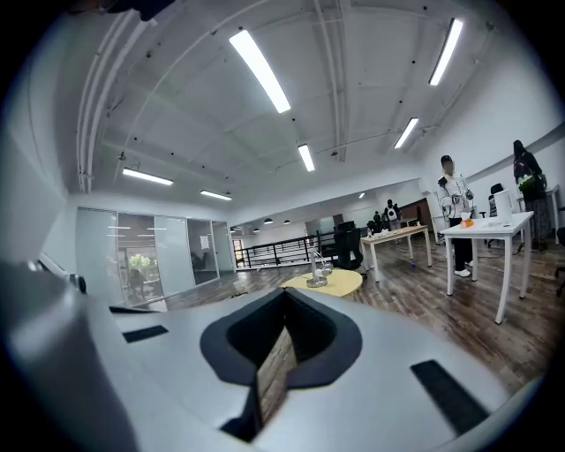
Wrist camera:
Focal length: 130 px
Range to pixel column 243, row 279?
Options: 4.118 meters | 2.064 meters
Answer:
4.118 meters
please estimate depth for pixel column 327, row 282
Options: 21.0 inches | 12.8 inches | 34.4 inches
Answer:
34.4 inches
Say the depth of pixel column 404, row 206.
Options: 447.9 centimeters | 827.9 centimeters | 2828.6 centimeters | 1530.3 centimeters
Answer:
447.9 centimeters
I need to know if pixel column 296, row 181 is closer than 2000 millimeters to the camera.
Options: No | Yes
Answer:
No
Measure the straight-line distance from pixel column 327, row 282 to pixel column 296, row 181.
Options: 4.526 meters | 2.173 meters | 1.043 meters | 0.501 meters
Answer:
4.526 meters
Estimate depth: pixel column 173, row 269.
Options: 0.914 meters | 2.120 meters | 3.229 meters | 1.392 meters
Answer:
3.229 meters
